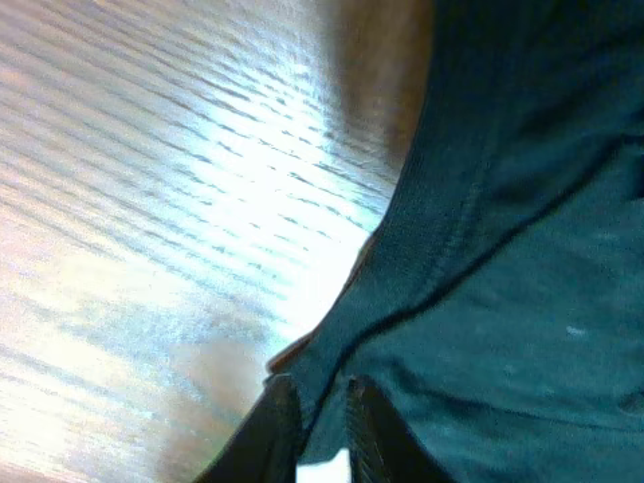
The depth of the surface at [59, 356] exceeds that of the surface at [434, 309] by 0.036 m.
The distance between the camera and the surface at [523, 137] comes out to 0.109 m.
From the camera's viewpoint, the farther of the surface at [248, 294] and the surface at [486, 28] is the surface at [248, 294].
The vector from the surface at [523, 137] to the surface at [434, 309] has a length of 0.058 m.
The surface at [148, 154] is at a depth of 0.123 m.
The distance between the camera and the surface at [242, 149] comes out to 0.119 m.
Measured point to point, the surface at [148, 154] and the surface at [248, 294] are 0.054 m apart.
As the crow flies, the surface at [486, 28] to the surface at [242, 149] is 0.066 m.
